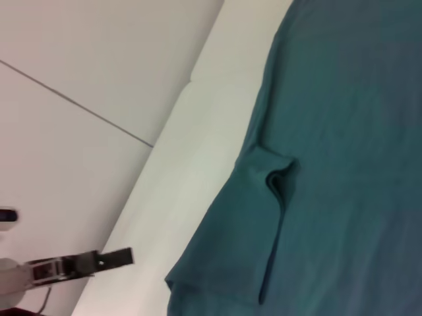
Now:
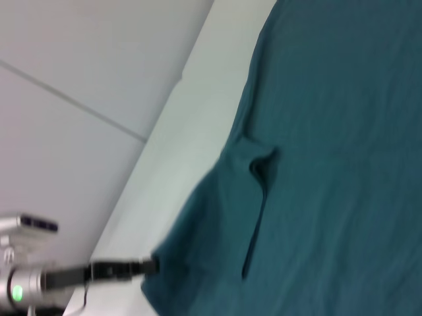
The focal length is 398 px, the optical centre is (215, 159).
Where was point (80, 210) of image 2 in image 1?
[84, 219]
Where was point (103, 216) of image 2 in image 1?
[107, 225]
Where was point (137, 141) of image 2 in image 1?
[143, 146]
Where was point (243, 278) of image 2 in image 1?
[260, 304]
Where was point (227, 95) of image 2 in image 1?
[239, 100]
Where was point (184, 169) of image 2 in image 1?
[194, 178]
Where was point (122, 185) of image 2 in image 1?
[128, 192]
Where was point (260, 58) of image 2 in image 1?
[275, 61]
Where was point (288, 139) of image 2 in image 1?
[308, 151]
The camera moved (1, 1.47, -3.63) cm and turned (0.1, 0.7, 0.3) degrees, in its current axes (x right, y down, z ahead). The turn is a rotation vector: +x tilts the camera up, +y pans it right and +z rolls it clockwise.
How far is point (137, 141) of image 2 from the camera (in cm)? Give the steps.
Same point in image 1: (143, 146)
Lens distortion: small
With the camera's turn undone = (143, 146) rotated by (-0.1, -0.7, -0.3) degrees = (138, 147)
Shift in y = 147 − 141 = 6 px, too small to triangulate
Estimated depth ≈ 85.0 cm
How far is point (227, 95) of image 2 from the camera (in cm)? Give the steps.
Same point in image 1: (239, 100)
Lens distortion: small
With the camera's turn undone = (239, 100) rotated by (-0.1, -0.7, -0.3) degrees = (234, 101)
Shift in x = 234 − 227 = 7 px, too small to triangulate
Estimated depth ≈ 65.7 cm
